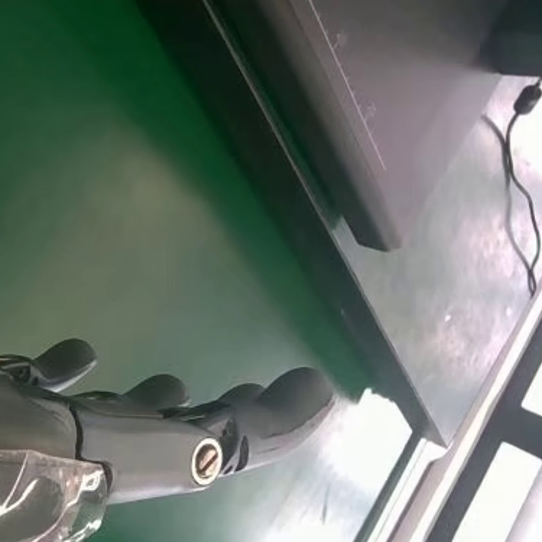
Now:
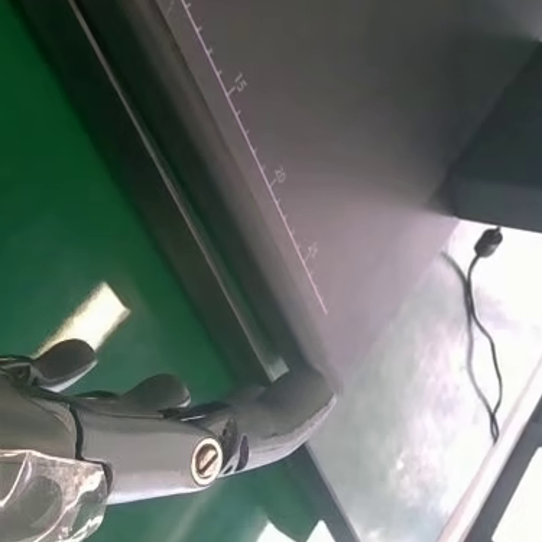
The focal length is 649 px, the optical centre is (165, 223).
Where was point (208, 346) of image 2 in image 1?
[269, 217]
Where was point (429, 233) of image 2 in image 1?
[473, 91]
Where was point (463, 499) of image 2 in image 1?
[505, 348]
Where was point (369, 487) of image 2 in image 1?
[420, 337]
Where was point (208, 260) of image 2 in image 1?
[274, 129]
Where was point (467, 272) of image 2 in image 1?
[506, 132]
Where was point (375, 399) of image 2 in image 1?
[425, 256]
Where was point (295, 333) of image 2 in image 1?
[358, 189]
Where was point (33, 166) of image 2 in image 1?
[105, 54]
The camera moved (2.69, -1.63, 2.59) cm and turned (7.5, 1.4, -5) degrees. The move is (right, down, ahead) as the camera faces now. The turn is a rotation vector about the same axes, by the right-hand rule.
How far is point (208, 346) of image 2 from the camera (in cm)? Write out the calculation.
In image 1: (269, 217)
Lens distortion: small
With the camera's turn undone = (269, 217) rotated by (-7.5, -1.4, 5) degrees = (250, 311)
Parallax in x = 250 - 208 = 42 px
Pixels from centre = 250 - 165 = 85 px
Depth = (focal length · move right - pixels from centre · move ahead) / parallax = (649 · 2.69 - 85 · 2.59) / 42 = (1745.81 - 220.15) / 42 = 1525.66 / 42 = 36.3 cm
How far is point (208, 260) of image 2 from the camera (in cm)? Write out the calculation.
In image 1: (274, 129)
Lens distortion: small
With the camera's turn undone = (274, 129) rotated by (-7.5, -1.4, 5) degrees = (261, 224)
Parallax in x = 261 - 208 = 53 px
Pixels from centre = 261 - 165 = 96 px
Depth = (focal length · move right - pixels from centre · move ahead) / parallax = (649 · 2.69 - 96 · 2.59) / 53 = (1745.81 - 248.64) / 53 = 1497.17 / 53 = 28.2 cm
